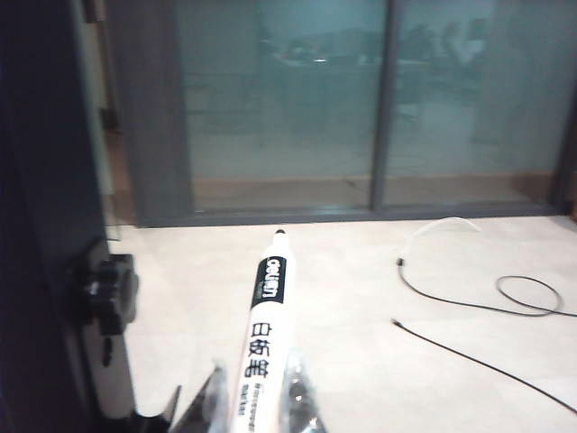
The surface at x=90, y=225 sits 11.7 centimeters from the camera.
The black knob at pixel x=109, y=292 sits 11.1 centimeters from the camera.
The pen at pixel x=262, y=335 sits 11.5 centimeters from the camera.
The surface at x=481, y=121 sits 213.5 centimeters from the camera.
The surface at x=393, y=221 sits 231.4 centimeters from the camera.
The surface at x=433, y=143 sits 215.1 centimeters from the camera.
